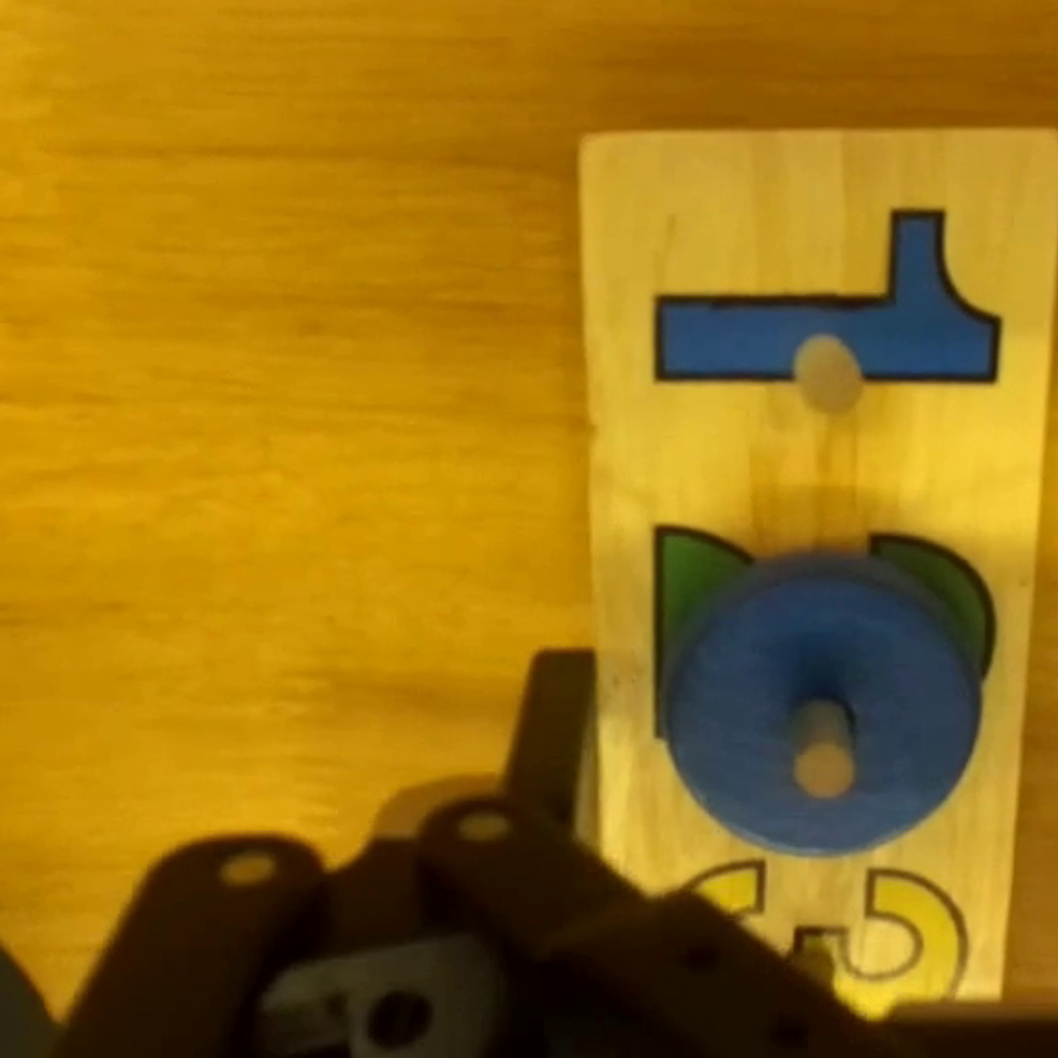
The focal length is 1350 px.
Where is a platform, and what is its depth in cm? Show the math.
Position in the image: (693, 460)
Opposite edges: (592, 570), (1035, 570)
Apparent span = 1035 - 592 = 443 px
Real span ≈ 5.6 cm
Distance from the camera = focal length × real span / apparent span = 1350 × 5.6 / 443 = 17.1 cm
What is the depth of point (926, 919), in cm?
18.6
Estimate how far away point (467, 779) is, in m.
0.186
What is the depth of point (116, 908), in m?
0.195
